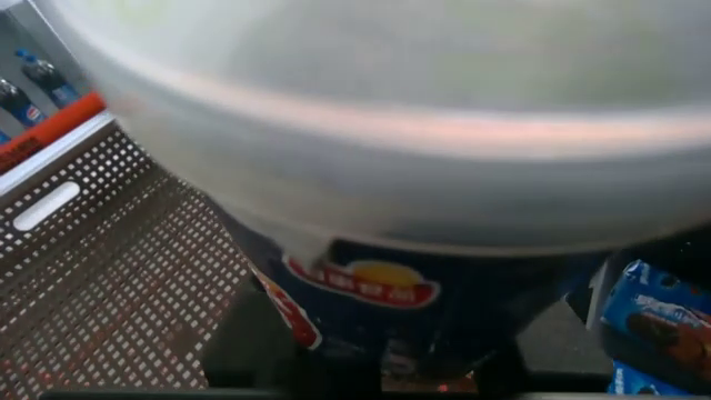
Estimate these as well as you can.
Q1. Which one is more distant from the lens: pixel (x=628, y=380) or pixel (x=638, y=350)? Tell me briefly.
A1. My answer is pixel (x=638, y=350).

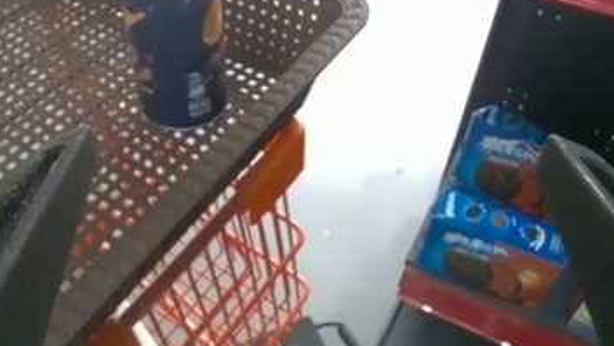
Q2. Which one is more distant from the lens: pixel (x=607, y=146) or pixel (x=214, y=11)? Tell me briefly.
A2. My answer is pixel (x=607, y=146).

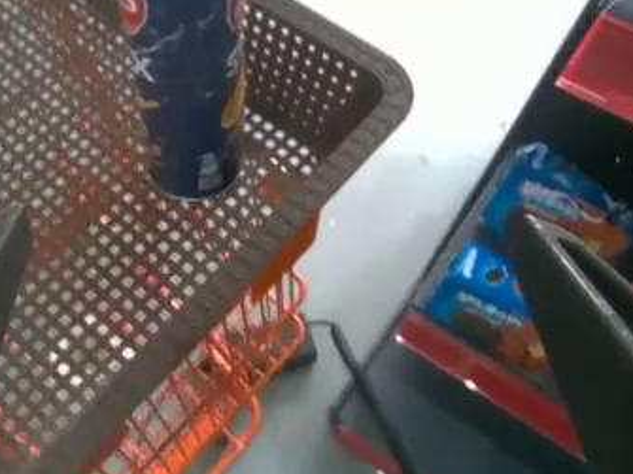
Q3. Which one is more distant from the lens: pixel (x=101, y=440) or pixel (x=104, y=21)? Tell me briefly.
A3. My answer is pixel (x=104, y=21).

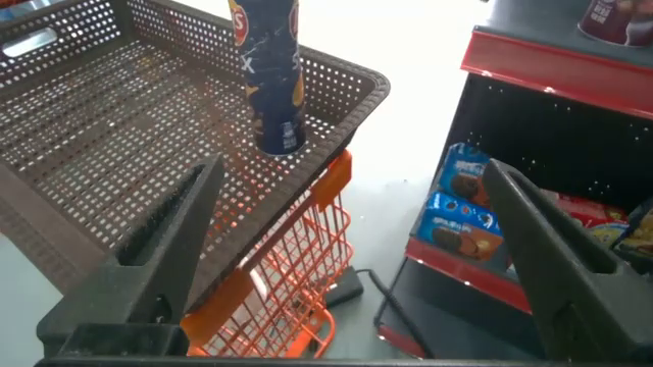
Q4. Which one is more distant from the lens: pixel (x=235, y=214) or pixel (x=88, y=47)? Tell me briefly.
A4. My answer is pixel (x=88, y=47).

